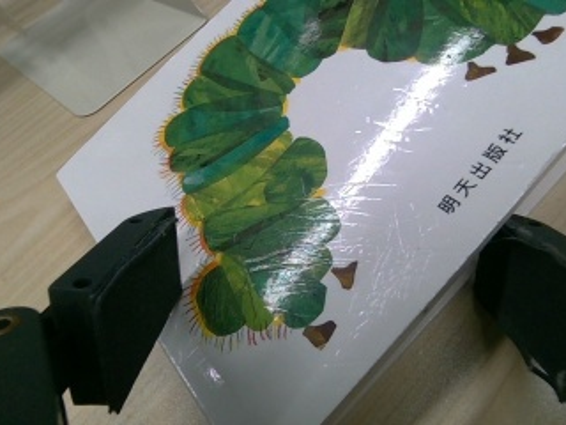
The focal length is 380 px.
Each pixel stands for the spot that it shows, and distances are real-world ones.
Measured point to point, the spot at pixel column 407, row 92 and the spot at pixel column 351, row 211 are 0.037 meters apart.
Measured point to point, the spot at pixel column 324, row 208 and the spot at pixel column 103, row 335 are 0.054 meters apart.
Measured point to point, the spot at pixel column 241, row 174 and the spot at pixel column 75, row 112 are 0.132 meters apart.
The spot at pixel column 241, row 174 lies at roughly 0.104 meters from the camera.
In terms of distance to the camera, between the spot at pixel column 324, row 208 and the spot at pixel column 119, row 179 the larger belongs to the spot at pixel column 119, row 179.
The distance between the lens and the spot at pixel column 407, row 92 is 0.101 meters.
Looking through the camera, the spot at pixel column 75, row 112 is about 0.191 meters away.
